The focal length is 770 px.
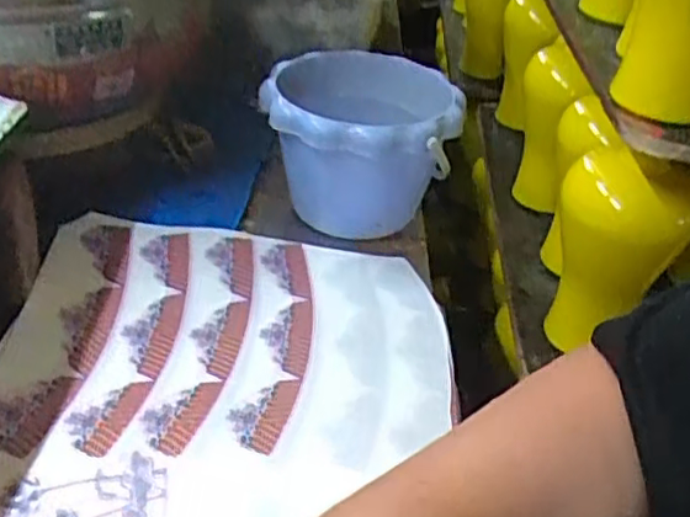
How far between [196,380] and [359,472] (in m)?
0.120

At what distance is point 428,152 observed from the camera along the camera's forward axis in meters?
0.578

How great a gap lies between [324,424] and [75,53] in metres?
0.277

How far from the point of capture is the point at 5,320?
1.483 ft

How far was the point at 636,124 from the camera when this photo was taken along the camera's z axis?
490mm

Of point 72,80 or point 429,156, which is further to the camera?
point 429,156

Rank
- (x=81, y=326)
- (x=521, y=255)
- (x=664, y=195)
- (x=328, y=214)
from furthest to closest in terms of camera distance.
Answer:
(x=521, y=255), (x=328, y=214), (x=664, y=195), (x=81, y=326)

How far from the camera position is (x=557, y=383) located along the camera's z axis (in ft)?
1.170

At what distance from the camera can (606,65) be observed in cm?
78.2

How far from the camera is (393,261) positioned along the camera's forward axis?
617 millimetres

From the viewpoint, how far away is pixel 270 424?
45.6 cm

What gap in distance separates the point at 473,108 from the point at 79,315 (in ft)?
2.899

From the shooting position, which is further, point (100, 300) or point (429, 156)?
point (429, 156)

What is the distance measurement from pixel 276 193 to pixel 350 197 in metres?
0.073

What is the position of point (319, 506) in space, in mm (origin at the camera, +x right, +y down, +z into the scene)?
(-13, 132, 412)

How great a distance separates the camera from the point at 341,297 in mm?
571

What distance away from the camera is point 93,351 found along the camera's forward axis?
49.1 centimetres

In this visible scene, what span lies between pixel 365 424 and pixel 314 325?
0.320 feet

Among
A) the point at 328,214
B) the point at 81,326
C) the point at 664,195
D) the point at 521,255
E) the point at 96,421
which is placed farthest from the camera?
the point at 521,255

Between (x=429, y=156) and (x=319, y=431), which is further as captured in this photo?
(x=429, y=156)

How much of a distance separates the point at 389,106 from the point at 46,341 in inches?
13.44

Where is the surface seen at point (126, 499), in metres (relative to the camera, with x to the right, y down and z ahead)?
(-0.113, 0.124, 0.402)

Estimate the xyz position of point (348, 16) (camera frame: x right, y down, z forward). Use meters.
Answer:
(0.003, -0.242, 0.771)
